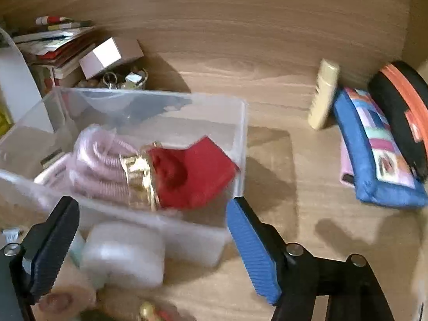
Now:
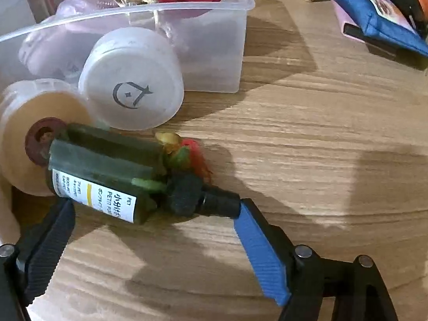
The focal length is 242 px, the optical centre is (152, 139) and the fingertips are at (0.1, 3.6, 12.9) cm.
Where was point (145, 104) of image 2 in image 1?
[133, 280]
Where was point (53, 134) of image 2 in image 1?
[61, 302]
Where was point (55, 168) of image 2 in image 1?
out of view
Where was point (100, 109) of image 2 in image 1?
[97, 275]
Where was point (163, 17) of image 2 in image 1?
[158, 211]
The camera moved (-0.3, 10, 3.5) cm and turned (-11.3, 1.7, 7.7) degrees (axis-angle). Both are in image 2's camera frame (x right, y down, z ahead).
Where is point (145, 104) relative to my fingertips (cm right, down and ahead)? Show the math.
In image 1: (133, 280)
Lens distortion: too large to triangulate
Estimated depth: about 15.0 cm
Right of the camera = (x - centre x) * depth / focal length = (145 - 152) * 15.0 / 242 = -0.4 cm
Down from the camera = (y - centre y) * depth / focal length = (104 - 139) * 15.0 / 242 = -2.2 cm
From the fingertips = (right, down, depth) - fingertips = (-0.4, -2.2, 15.0) - (0.1, 3.6, 12.9) = (-0.5, -5.8, 2.1) cm
Is that point where the fingertips would close? no
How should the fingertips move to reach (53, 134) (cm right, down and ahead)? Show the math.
In image 1: (61, 302)
Lens distortion: too large to triangulate
Estimated depth: about 12.4 cm
Right of the camera: about -5.4 cm
Down from the camera: about -0.3 cm
From the fingertips = (right, down, depth) - fingertips = (-5.4, -0.3, 12.4) - (0.1, 3.6, 12.9) = (-5.5, -3.9, -0.5) cm
Is that point where the fingertips would close? no
